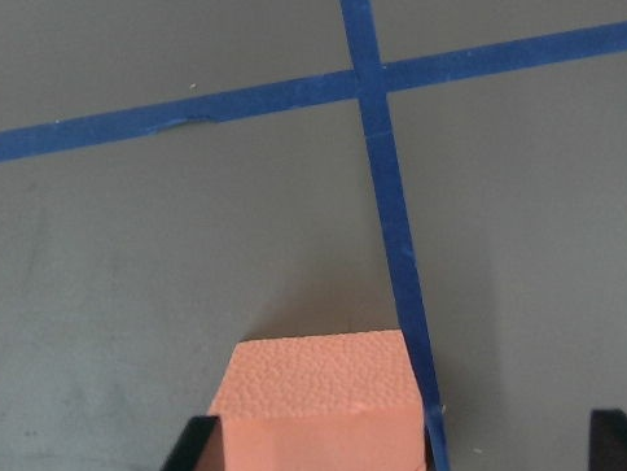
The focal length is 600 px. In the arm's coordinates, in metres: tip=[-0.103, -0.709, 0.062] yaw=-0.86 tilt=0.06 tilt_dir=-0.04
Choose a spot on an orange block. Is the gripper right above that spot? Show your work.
Orange block: at (319, 411)
Where the gripper would land: (402, 426)
Offset right in the image ≈ -0.022 m
Offset up in the image ≈ 0.005 m
Image right, in the arm's axes = (cos(yaw), sin(yaw)) = (cos(-0.86), sin(-0.86)) = (0.652, -0.758)
Image up, in the arm's axes = (-sin(yaw), cos(yaw)) = (0.758, 0.652)
Move = offset right × image right + offset up × image up = -0.022 × (0.652, -0.758) + 0.005 × (0.758, 0.652) = (-0.011, 0.020) m
New position = tip + move = (-0.103, -0.709) + (-0.011, 0.020) = (-0.114, -0.689) m
Distance to move = √((-0.011)² + 0.020²) = 0.023 m
Lined up (within 0.02 m)? 0.023 ≥ 0.02, so no
